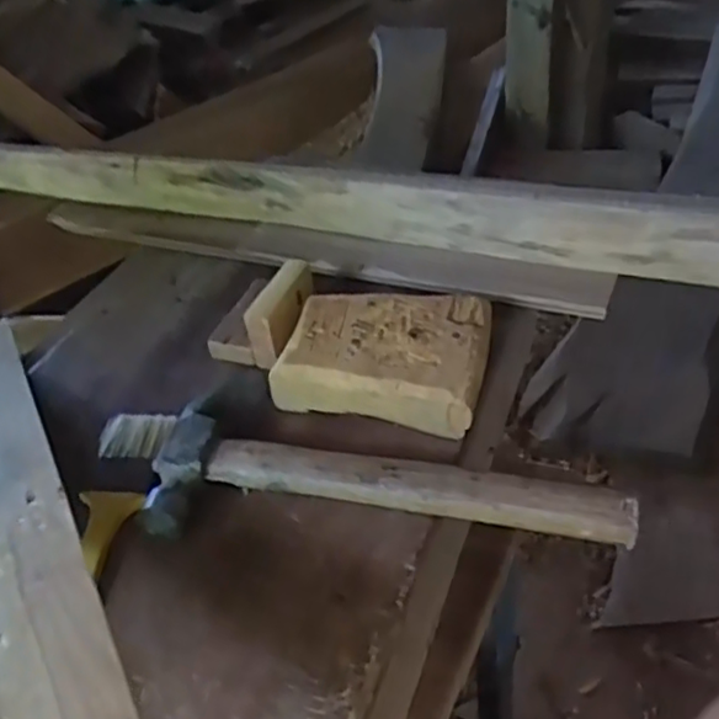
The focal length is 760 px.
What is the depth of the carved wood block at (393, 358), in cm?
51.7
